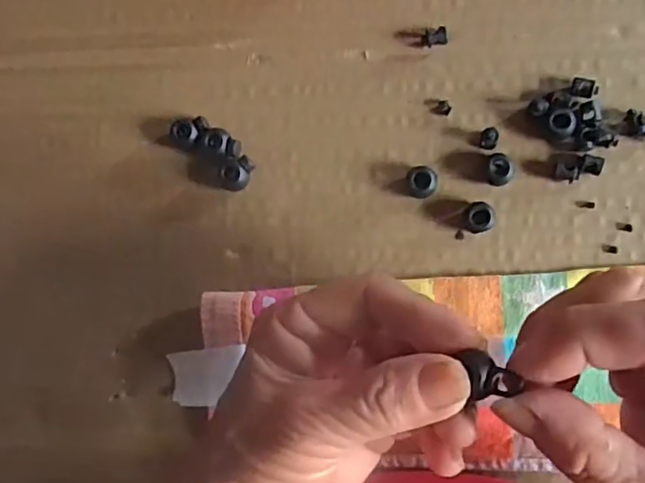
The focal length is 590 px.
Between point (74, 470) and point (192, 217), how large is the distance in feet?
0.49

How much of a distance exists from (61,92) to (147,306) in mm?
124

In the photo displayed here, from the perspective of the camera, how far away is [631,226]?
0.884ft

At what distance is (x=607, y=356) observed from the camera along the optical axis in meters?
0.15

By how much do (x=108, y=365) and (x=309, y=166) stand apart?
15.1cm

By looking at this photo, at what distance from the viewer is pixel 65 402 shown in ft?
1.07

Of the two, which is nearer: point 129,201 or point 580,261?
point 580,261

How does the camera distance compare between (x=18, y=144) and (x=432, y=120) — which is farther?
(x=18, y=144)

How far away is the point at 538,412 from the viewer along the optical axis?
0.534 feet

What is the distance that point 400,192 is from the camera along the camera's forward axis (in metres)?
0.29

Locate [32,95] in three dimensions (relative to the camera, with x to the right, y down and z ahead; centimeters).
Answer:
(-15.5, -7.8, 34.1)

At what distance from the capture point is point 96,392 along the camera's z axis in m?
0.33

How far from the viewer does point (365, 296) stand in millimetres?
201

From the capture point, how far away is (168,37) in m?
0.33

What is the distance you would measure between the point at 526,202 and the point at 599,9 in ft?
0.32

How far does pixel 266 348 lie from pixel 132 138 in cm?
16.9

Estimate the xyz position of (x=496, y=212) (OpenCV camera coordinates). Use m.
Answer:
(0.086, -0.014, 0.283)

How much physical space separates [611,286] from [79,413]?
277mm

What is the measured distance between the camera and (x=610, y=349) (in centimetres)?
15.0

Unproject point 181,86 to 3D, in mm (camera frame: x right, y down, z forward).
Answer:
(-72, -80, 321)

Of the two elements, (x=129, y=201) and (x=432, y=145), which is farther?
(x=129, y=201)
